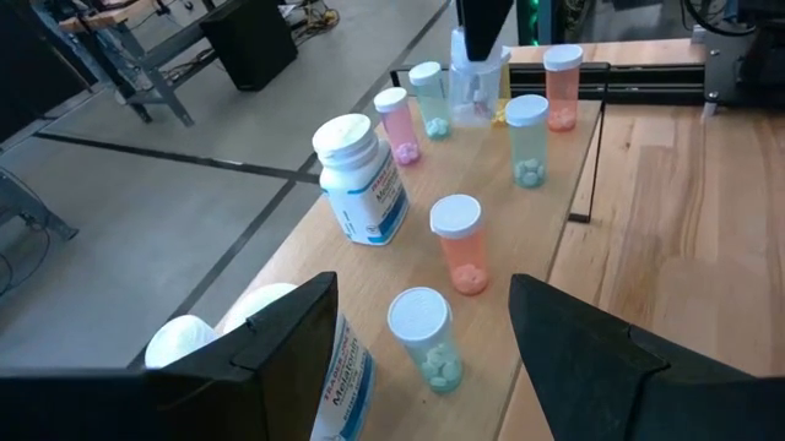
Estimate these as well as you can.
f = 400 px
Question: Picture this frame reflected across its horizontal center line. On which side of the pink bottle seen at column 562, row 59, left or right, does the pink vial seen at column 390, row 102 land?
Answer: left

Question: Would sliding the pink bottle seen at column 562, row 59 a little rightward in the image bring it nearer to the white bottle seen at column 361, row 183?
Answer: no

